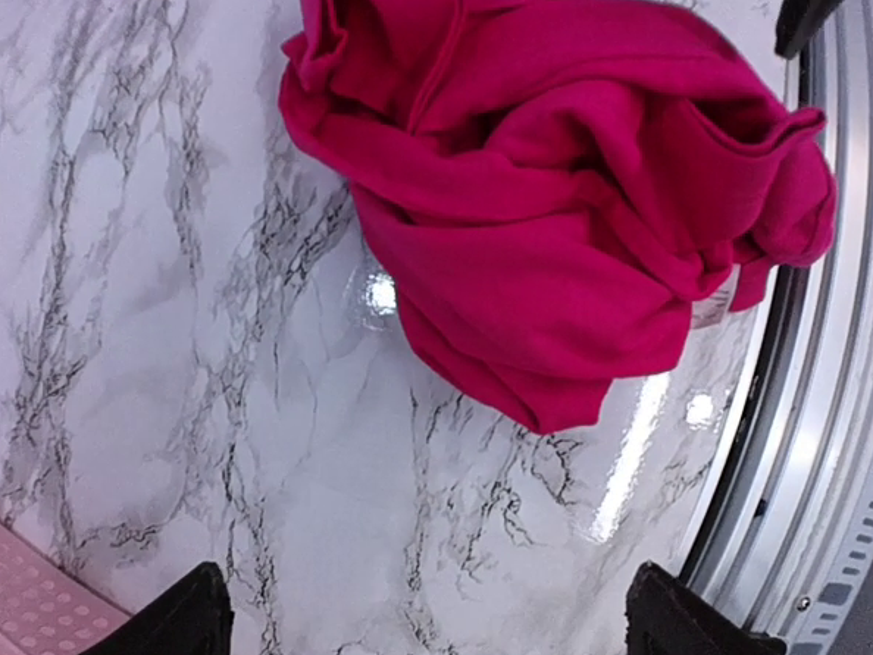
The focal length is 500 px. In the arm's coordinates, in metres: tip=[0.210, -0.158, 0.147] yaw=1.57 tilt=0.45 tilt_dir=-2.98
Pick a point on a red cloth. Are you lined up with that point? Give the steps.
Red cloth: at (566, 163)
Spot straight below the gripper: (450, 460)
Gap right in the image ≈ 0.038 m
Gap up in the image ≈ 0.108 m
Image right, in the arm's axes = (cos(yaw), sin(yaw)) = (cos(1.57), sin(1.57)) = (0.001, 1.000)
Image up, in the arm's axes = (-sin(yaw), cos(yaw)) = (-1.000, 0.001)
Move = gap right * image right + gap up * image up = 0.038 * (0.001, 1.000) + 0.108 * (-1.000, 0.001) = (-0.108, 0.038) m
Target = tip + move = (0.210, -0.158) + (-0.108, 0.038) = (0.102, -0.120) m
Length of the move = sqrt((-0.108)^2 + 0.038^2) = 0.114 m
Lined up (within 0.02 m)? 0.114 >= 0.02, so no
